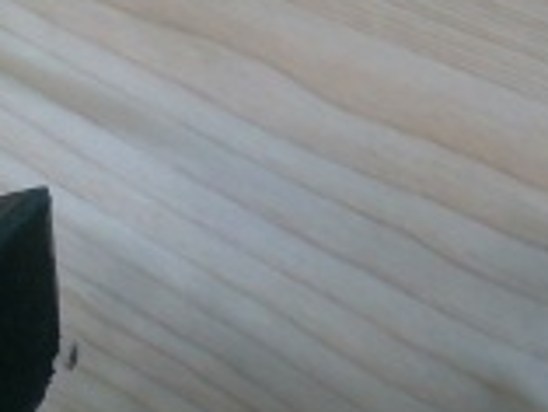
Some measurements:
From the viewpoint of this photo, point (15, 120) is 6in away.
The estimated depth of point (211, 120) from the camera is 6in.
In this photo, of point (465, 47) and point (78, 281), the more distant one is point (465, 47).
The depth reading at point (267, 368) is 5in.
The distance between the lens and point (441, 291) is 5in.
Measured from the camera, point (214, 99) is 6in away.
